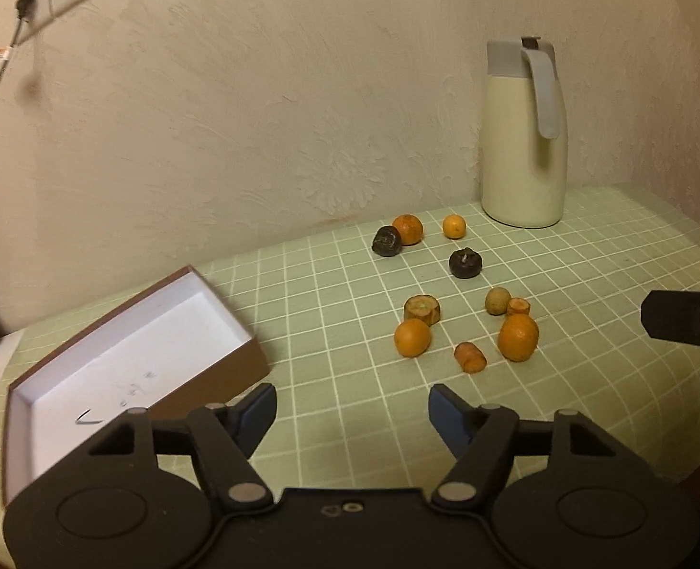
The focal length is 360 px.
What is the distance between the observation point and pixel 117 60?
1.155 ft

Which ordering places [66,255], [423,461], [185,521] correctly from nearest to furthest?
1. [185,521]
2. [423,461]
3. [66,255]

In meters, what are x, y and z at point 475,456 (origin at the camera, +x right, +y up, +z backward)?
(0.028, -0.038, -0.070)

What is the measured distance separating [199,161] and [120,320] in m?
0.252

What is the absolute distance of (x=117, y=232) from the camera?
0.493m

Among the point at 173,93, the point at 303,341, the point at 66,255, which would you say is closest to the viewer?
the point at 303,341

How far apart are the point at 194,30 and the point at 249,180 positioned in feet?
0.817

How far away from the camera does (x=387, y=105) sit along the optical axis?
1.568 ft

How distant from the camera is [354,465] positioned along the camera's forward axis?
23.5cm

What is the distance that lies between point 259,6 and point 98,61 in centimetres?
24.6

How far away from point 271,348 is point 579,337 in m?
0.312

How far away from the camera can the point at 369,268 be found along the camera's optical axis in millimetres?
447

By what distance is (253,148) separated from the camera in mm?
478

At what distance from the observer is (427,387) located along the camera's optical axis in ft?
0.932

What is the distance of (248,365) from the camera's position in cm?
30.5

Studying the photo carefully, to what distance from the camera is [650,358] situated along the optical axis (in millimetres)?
247

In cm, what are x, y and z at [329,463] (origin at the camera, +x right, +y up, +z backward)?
(-1.5, -13.1, -24.0)

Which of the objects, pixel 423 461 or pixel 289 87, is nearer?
pixel 423 461

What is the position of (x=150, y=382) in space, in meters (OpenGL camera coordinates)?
(-0.218, -0.104, -0.335)

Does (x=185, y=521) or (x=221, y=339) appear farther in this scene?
(x=221, y=339)

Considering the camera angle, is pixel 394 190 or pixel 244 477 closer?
pixel 244 477

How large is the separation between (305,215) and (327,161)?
0.301ft

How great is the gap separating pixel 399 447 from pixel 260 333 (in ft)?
0.666
